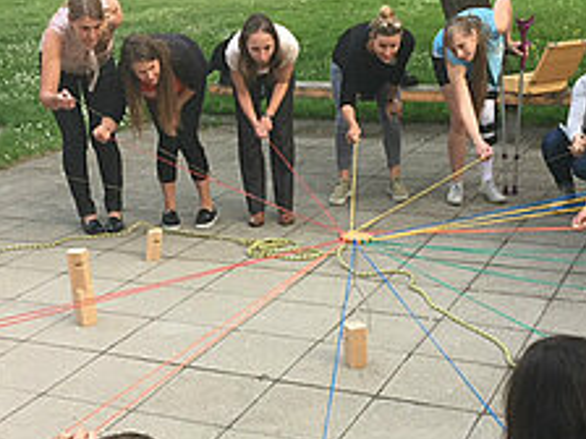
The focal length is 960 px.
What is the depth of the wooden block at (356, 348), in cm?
451.2
